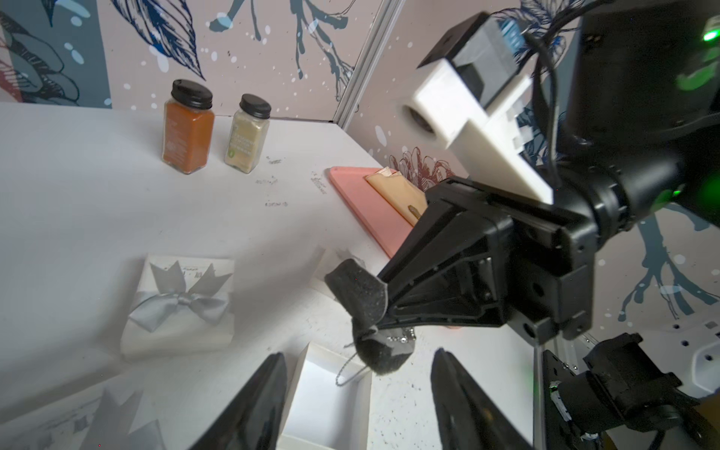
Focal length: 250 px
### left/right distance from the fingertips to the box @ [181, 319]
13.9 centimetres left

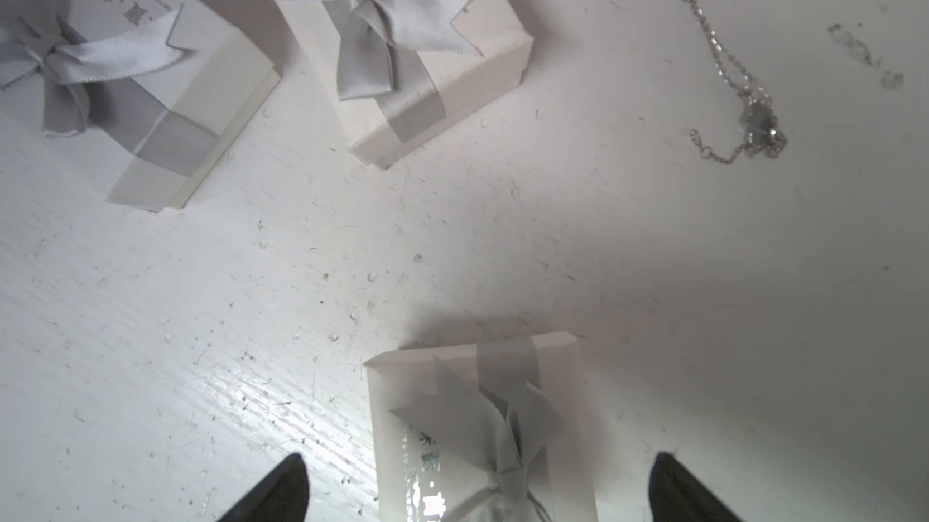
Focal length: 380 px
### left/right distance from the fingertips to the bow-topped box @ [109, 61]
12.9 centimetres left

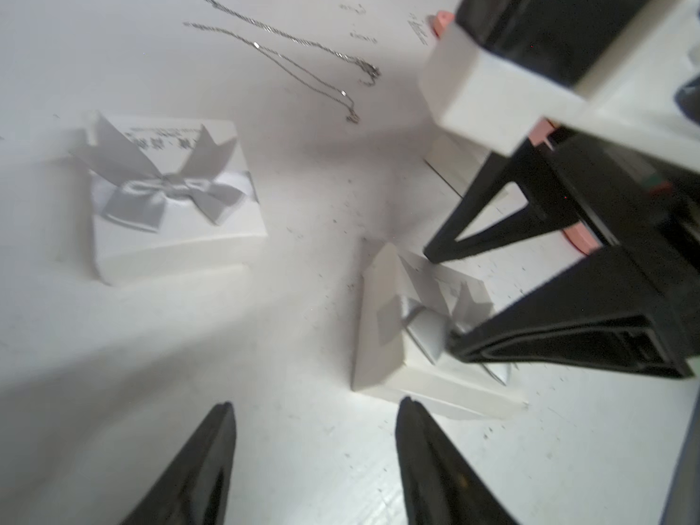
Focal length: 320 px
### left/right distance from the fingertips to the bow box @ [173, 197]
6.5 centimetres left

